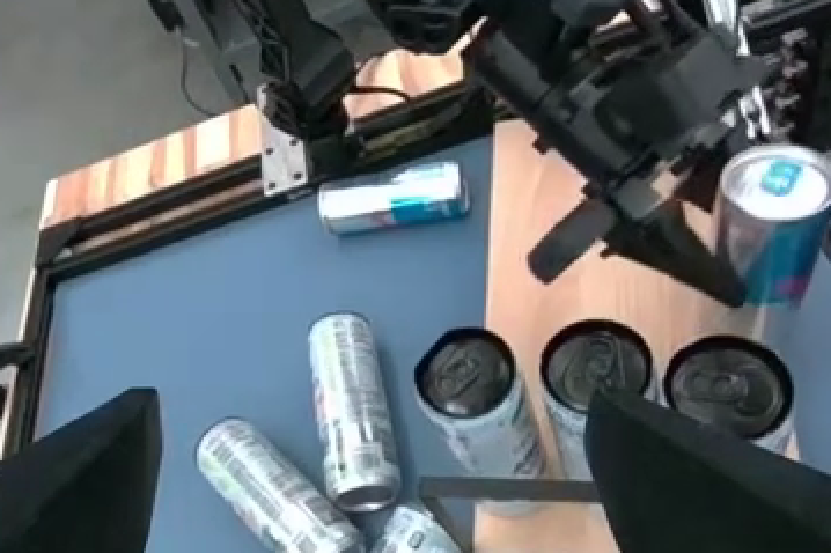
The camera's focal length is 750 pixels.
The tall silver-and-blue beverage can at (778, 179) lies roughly 39.0cm from the fingertips.
